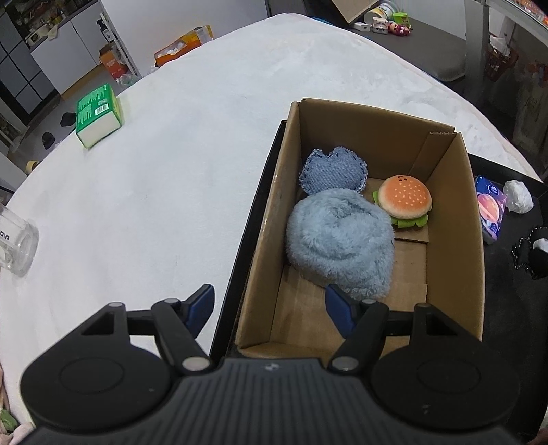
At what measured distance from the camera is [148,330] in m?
0.084

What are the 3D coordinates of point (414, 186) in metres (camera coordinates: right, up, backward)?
(0.134, 0.040, -0.209)

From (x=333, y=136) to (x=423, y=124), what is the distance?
0.084 metres

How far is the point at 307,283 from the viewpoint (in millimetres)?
217

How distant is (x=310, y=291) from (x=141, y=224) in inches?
8.68

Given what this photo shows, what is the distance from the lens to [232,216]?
272mm

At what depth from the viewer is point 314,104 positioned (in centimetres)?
19.1

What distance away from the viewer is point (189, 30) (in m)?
1.042

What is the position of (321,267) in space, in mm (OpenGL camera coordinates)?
(34, -26, -168)

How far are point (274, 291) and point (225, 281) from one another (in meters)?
0.062

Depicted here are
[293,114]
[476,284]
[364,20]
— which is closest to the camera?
[476,284]

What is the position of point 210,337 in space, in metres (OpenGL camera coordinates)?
(-0.057, -0.102, -0.219)

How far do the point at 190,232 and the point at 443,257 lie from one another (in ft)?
0.824

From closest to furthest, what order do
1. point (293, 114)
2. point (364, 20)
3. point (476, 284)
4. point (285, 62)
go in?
point (476, 284)
point (293, 114)
point (285, 62)
point (364, 20)

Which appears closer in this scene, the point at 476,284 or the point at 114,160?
the point at 476,284

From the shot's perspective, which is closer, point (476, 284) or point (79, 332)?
point (79, 332)

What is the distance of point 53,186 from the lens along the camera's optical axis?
384 millimetres

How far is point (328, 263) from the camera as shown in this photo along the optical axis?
0.538ft

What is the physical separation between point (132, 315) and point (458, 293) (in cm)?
19.4

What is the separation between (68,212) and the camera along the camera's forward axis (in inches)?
13.37

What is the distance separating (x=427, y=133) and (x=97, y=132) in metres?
0.538

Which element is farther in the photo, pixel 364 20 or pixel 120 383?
pixel 364 20

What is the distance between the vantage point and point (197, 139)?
1.115 feet
